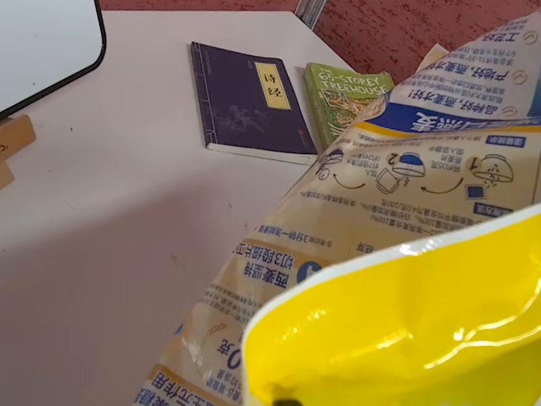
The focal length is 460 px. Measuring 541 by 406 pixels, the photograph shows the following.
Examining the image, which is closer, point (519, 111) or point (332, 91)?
point (519, 111)

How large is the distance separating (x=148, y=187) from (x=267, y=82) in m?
0.25

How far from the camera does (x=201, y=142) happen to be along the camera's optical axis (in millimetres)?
482

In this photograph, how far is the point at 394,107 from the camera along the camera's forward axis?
7.84 inches

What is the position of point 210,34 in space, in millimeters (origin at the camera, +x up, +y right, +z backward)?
(225, -86, -634)

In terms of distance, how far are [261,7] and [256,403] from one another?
78.7 cm

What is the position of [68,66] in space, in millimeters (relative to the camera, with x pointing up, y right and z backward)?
(109, -171, -379)

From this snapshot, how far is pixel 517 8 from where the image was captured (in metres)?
0.63

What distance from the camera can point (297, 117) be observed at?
0.56 m

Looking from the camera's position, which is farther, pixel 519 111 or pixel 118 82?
pixel 118 82

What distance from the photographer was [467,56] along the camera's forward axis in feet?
0.65

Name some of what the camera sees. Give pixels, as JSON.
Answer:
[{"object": "bag", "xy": [436, 324]}]

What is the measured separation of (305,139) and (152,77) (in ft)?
0.62

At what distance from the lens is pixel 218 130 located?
49.4 centimetres

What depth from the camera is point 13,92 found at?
337 millimetres

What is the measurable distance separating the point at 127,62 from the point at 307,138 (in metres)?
0.22

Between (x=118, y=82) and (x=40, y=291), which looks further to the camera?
(x=118, y=82)

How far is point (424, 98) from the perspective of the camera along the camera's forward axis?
0.652 ft
